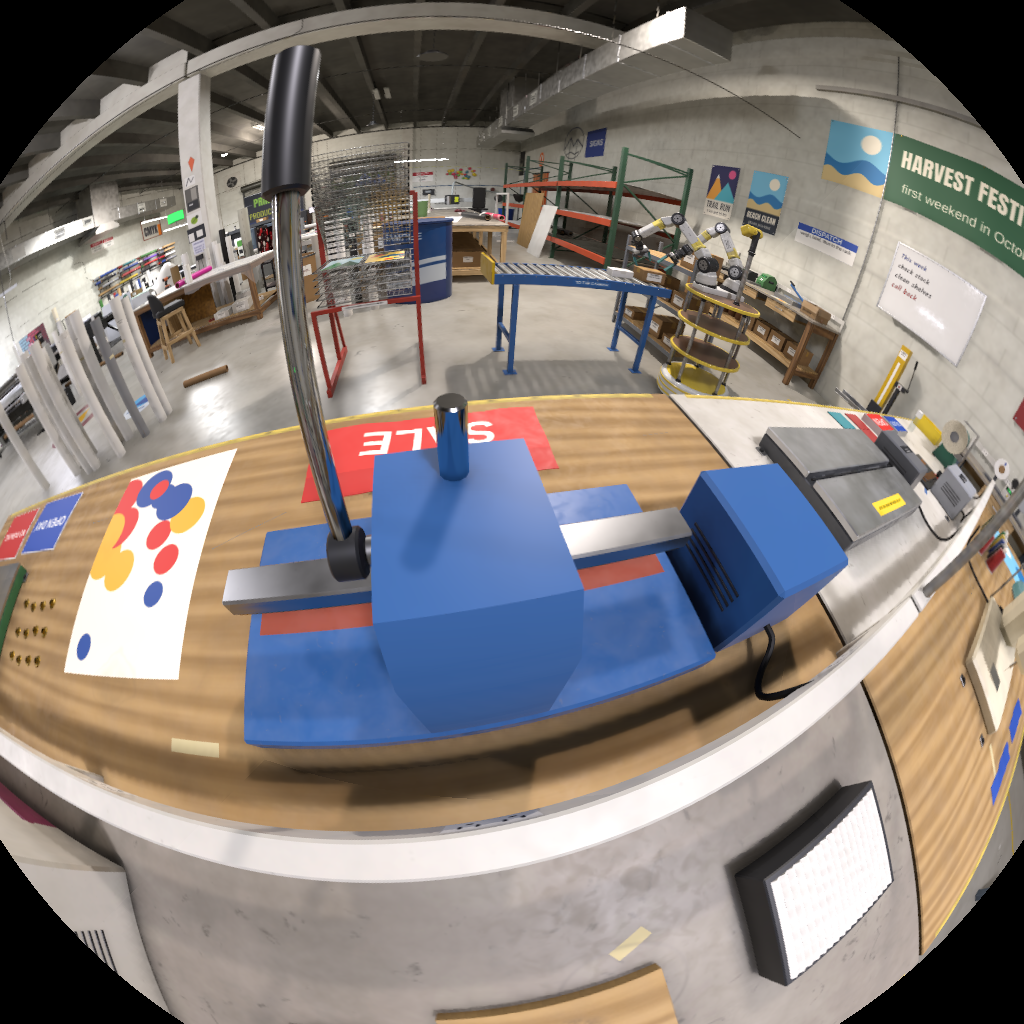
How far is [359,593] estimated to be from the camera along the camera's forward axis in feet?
1.04

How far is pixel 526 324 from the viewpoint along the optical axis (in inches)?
134.11

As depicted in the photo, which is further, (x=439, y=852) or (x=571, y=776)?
(x=571, y=776)

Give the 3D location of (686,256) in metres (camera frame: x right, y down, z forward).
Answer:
(1.499, -2.195, 2.361)

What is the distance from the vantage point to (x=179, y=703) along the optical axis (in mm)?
298

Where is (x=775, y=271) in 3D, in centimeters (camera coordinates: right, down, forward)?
(368.6, -336.5, 339.3)

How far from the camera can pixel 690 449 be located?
705 mm

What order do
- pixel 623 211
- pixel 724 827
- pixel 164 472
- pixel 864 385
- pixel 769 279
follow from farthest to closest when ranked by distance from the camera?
pixel 623 211
pixel 769 279
pixel 864 385
pixel 164 472
pixel 724 827

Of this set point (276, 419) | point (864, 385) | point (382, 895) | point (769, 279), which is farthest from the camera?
point (769, 279)

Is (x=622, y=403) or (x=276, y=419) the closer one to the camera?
(x=622, y=403)

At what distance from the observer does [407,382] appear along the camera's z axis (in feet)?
8.16

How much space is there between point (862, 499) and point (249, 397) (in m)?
3.58

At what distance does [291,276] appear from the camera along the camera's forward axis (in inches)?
5.44

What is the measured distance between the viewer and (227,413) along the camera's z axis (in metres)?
2.22

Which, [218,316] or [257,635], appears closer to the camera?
[257,635]

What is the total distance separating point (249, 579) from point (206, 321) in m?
6.18

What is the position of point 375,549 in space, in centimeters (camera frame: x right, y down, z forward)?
(-8.4, 2.3, 21.3)

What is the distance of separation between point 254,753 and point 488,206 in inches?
757.23

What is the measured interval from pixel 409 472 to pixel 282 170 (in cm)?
21.7

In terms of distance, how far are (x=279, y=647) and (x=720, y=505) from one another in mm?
542

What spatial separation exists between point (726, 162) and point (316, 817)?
7529mm

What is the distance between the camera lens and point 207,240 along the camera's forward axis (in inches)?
138.66

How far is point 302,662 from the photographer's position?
33.9cm
